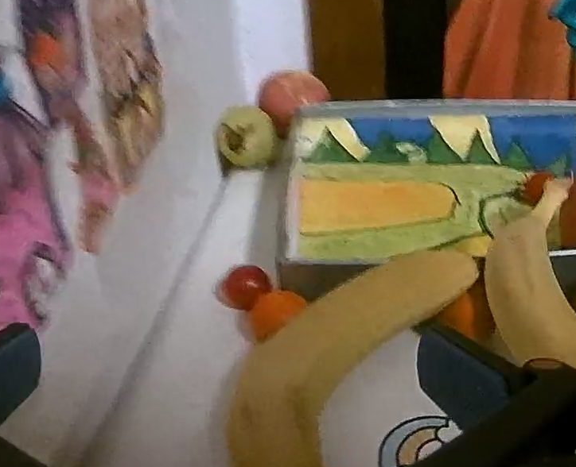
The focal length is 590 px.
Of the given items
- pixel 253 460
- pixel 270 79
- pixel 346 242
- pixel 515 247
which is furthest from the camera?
pixel 270 79

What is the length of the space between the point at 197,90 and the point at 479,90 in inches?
21.30

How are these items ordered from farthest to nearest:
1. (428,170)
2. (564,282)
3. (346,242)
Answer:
(428,170), (346,242), (564,282)

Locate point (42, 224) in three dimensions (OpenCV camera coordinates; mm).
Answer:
(-85, -2, 193)

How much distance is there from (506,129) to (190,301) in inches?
13.29

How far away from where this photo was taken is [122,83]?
271mm

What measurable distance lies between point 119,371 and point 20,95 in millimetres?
145

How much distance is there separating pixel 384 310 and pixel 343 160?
251 mm

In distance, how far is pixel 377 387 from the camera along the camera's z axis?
0.272 m

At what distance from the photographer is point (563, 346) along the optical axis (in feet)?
0.782

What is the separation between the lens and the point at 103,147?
24.6 cm

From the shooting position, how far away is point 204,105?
0.435 metres

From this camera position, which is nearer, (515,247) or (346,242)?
(515,247)

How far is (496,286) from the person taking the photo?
257 mm

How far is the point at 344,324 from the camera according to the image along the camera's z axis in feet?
0.837

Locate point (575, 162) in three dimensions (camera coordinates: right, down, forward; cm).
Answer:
(25.3, -5.7, 47.0)

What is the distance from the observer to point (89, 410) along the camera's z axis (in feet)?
0.771

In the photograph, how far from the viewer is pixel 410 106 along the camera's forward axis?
519mm

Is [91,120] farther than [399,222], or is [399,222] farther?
[399,222]

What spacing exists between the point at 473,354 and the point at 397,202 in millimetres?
307

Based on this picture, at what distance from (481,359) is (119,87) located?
214mm

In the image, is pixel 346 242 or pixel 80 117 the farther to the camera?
pixel 346 242

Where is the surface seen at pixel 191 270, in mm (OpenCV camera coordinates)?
(-60, 23, 364)
